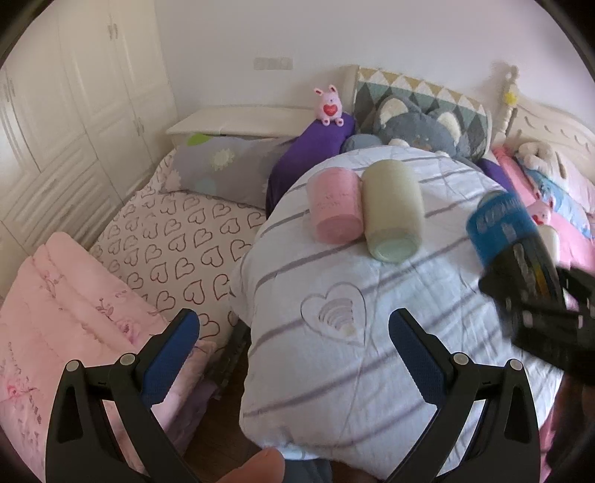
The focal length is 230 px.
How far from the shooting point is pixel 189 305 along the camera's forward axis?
2.218 feet

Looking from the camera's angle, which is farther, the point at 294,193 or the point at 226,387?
the point at 226,387

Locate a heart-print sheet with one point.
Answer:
(179, 241)

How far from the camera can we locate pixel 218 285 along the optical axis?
720mm

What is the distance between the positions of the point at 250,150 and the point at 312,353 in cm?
92.3

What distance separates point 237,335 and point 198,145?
91.2cm

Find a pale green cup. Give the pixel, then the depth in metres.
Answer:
[392, 209], 0.215 metres

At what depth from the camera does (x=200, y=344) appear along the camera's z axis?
0.53 m

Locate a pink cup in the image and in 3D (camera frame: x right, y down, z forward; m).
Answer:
[334, 209], at (0.042, -0.036, 0.229)

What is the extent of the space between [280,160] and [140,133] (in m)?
1.41

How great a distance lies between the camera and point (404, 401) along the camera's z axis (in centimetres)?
15.0

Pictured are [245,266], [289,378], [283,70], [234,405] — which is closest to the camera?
[289,378]

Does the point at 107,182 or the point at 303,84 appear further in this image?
the point at 107,182

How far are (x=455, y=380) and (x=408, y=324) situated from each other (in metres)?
0.04

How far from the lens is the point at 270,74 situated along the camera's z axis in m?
1.10

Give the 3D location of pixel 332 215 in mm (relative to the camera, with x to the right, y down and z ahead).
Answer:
(40, -29, 227)

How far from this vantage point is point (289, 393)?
174 mm

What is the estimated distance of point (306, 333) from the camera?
0.651ft

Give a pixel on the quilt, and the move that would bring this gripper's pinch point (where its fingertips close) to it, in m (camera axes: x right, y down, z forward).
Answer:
(334, 353), offset (0.037, 0.062, 0.055)

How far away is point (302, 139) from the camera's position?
0.73m

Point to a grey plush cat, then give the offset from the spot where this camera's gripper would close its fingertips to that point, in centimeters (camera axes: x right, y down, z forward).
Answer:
[419,125], offset (50.2, -50.6, 58.6)

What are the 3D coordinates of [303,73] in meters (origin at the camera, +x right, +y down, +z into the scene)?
(0.060, -0.971, 1.036)
